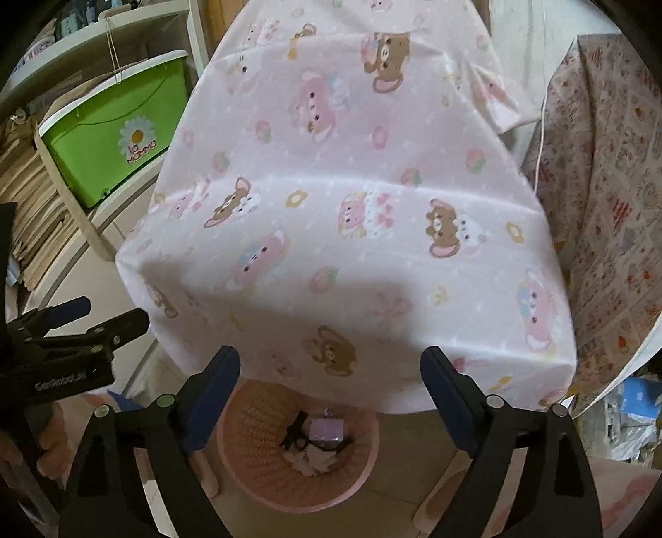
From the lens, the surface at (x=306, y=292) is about 0.205 metres away.
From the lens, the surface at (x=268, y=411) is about 0.429 metres away.
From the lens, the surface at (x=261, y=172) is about 0.316 metres away.
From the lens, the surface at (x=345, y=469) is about 0.383 metres away.
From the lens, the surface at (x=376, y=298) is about 0.195 metres away.
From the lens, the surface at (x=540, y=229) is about 0.227 metres away.
